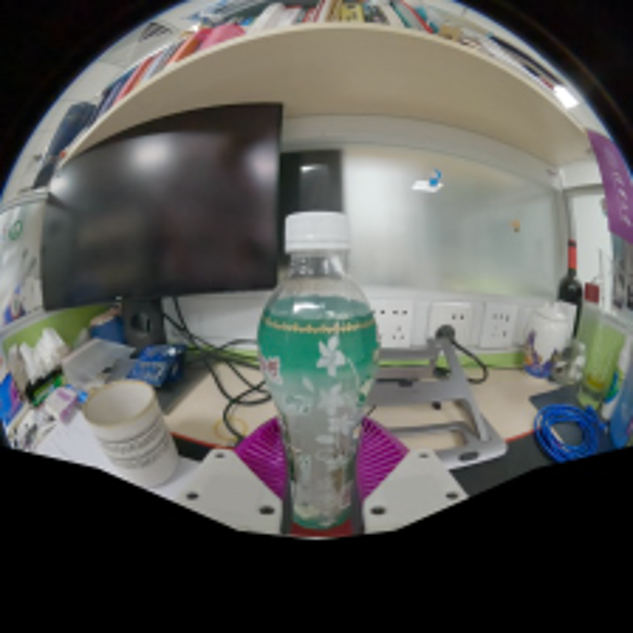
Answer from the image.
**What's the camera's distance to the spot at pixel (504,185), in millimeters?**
327

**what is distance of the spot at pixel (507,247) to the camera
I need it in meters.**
0.36

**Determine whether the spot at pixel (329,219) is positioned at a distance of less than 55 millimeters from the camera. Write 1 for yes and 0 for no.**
0

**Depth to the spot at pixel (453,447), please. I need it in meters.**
0.21

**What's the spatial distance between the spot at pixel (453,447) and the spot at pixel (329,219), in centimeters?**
26

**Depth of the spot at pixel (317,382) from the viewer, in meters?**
0.09

